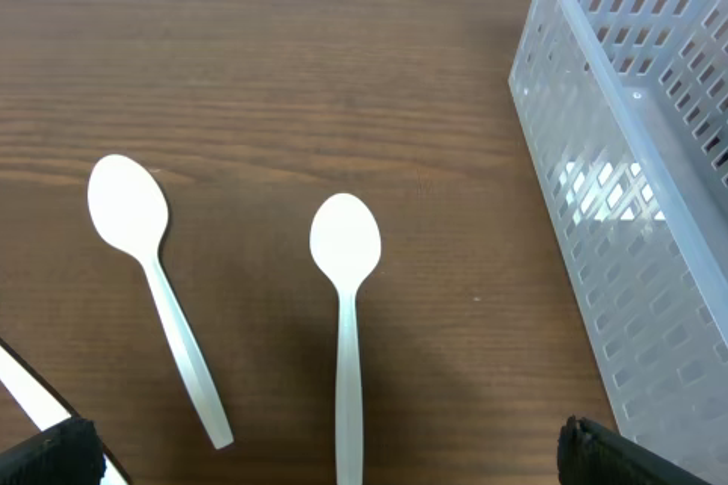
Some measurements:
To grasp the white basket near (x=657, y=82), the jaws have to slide right.
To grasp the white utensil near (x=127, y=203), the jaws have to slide left.
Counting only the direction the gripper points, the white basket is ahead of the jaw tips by 29 centimetres.
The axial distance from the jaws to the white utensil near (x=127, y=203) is 18 centimetres.
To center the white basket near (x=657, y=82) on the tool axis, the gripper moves 23 centimetres to the right and 4 centimetres up.
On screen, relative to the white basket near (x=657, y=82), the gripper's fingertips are lower.
